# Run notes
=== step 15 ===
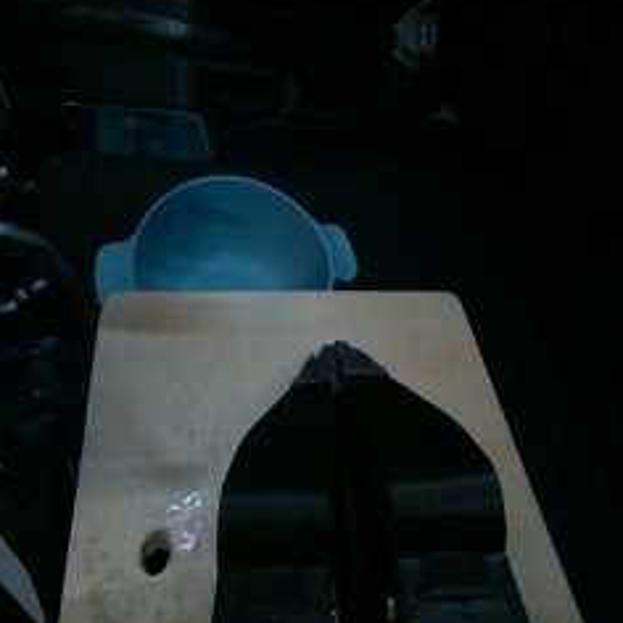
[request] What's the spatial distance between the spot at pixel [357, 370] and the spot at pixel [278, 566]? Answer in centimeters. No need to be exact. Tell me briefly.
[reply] Just about 5 centimetres.
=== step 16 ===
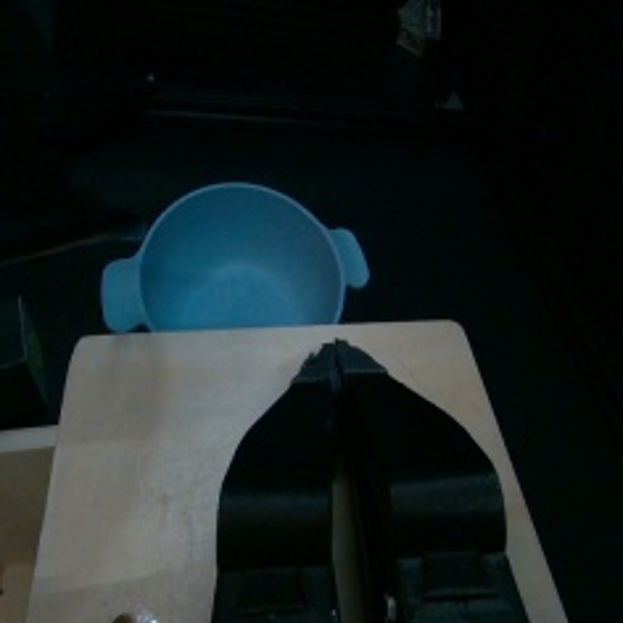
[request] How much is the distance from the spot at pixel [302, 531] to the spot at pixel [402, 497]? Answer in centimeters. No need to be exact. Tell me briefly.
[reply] Roughly 2 centimetres in a straight line.
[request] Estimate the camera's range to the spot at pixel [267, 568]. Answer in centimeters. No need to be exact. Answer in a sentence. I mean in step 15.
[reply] That's 7 centimetres.
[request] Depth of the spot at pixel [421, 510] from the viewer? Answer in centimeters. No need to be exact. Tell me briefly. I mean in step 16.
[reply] Around 7 centimetres.
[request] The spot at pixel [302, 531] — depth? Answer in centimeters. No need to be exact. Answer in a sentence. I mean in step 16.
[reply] Its depth is about 7 centimetres.
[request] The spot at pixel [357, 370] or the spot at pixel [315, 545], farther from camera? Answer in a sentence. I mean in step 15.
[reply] The spot at pixel [357, 370] is deeper.
